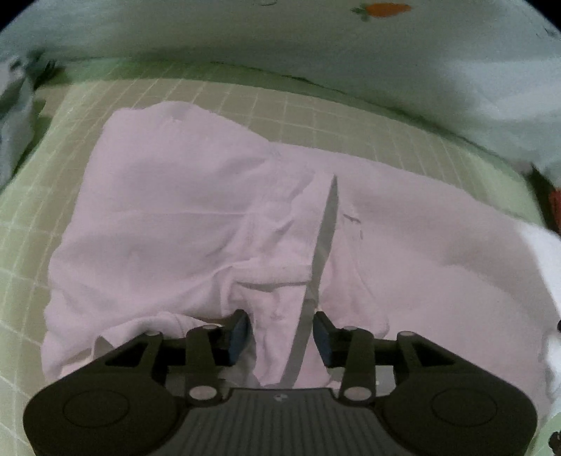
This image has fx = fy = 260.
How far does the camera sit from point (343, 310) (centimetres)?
About 13.6 centimetres
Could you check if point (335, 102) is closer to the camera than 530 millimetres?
Yes
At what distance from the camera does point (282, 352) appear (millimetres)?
About 114 millimetres
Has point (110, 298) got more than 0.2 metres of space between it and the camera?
No
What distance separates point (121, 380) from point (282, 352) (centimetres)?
About 7.5 centimetres
